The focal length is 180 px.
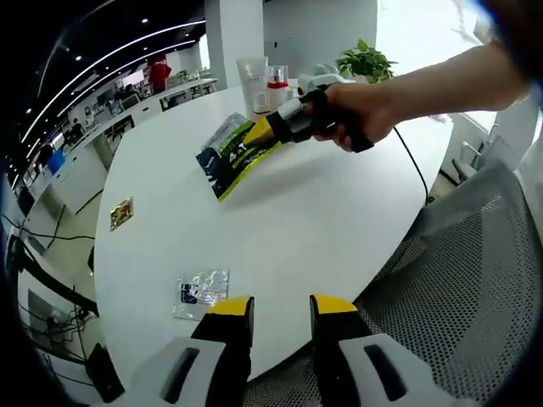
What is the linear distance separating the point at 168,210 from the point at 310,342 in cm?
26.6

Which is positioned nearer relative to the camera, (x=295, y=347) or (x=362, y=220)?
(x=295, y=347)

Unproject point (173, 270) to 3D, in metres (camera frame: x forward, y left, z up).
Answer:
(0.184, 0.130, -0.067)

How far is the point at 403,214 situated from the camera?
0.755 feet

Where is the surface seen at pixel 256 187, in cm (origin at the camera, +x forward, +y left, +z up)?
(26.8, 3.5, 4.1)

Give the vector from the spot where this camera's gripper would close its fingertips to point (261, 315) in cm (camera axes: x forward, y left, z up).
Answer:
(3.1, 1.5, -4.8)

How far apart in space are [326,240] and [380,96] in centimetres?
19.9

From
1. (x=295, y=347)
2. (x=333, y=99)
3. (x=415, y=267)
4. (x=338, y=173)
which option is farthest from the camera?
(x=338, y=173)

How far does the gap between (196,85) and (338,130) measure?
8.181 ft

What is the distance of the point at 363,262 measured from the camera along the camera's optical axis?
0.613 ft

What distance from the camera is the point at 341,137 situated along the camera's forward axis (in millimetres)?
229

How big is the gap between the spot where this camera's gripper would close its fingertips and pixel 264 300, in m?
0.056

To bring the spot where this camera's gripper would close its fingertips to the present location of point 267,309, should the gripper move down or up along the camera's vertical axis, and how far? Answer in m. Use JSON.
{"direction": "down", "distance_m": 0.043}

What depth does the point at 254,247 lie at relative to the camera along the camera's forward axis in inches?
8.06

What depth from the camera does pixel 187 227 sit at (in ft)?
0.736

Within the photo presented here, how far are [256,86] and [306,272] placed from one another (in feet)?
1.015

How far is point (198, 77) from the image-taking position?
3.228 metres

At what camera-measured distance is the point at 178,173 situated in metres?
0.308

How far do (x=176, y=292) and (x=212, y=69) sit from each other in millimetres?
3228

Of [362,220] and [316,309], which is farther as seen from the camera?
[362,220]

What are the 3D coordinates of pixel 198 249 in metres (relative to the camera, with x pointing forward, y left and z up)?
(0.203, 0.100, -0.043)

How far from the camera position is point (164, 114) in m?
0.672

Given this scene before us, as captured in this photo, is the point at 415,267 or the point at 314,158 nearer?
the point at 415,267

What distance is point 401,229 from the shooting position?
213mm

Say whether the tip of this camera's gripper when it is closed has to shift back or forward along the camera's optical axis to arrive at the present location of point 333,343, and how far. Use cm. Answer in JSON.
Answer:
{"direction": "back", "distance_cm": 6.6}

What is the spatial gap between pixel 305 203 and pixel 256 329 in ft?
0.561

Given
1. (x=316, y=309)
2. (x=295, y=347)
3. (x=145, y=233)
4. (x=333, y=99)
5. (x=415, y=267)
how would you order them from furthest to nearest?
(x=145, y=233), (x=333, y=99), (x=415, y=267), (x=295, y=347), (x=316, y=309)
